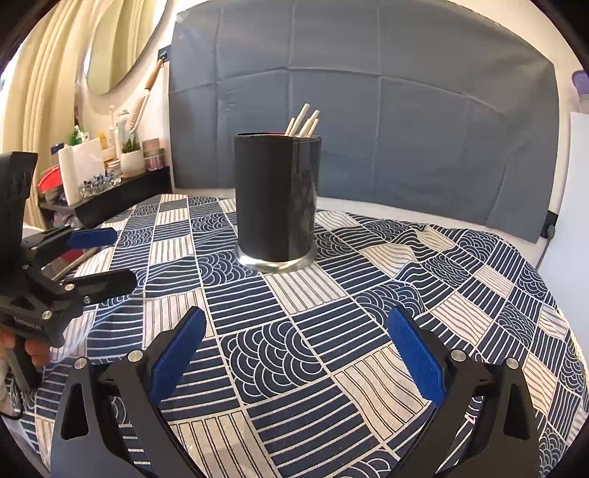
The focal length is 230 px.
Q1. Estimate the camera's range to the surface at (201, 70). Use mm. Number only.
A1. 435

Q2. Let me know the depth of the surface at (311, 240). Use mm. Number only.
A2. 305

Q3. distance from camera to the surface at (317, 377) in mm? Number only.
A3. 157

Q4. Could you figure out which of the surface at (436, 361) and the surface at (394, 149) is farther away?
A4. surface at (394, 149)

